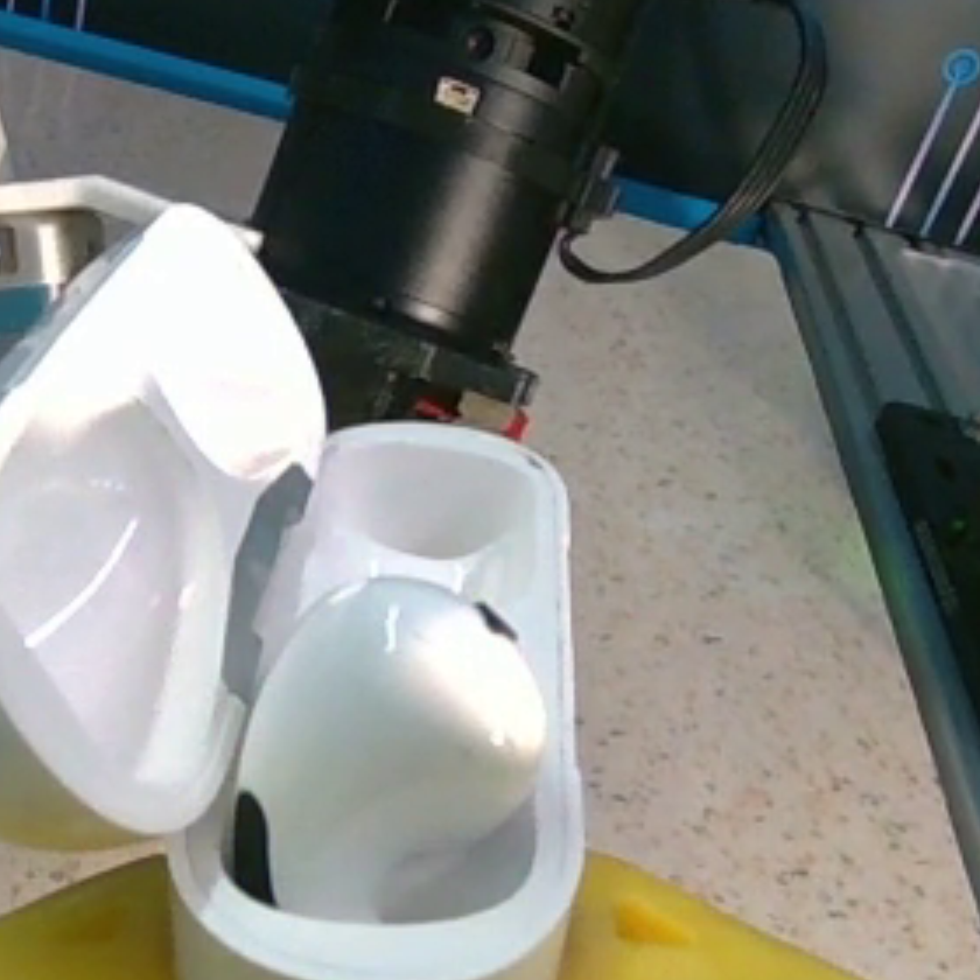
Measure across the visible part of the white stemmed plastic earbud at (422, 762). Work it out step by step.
Physical span ~ 1.6 cm
Endpoints: (254, 720), (532, 790)
Span in the image = sqrt((532 - 254)**2 + (790 - 720)**2) = 287 px
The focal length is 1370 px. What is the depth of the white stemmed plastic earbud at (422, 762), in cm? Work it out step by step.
Distance = focal length * physical span / span in the image = 1370 * 1.6 / 287 = 7.6 cm
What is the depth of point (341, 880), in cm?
7.5
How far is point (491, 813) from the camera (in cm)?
7.3
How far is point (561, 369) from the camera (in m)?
0.489
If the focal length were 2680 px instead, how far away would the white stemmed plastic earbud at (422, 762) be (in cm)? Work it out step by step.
Distance = focal length * physical span / span in the image = 2680 * 1.6 / 287 = 14.9 cm
